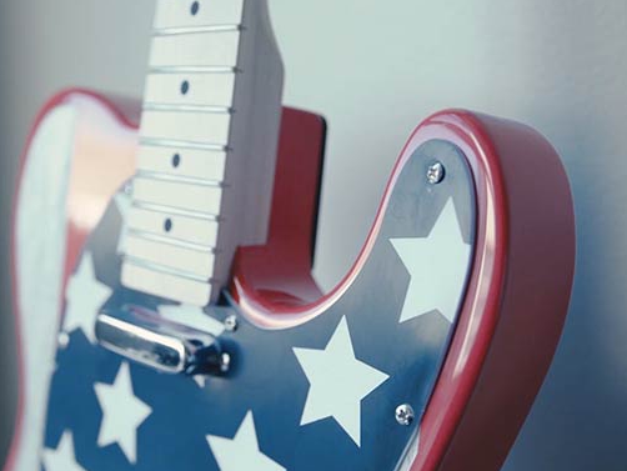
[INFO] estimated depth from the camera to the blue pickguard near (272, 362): 0.483 meters
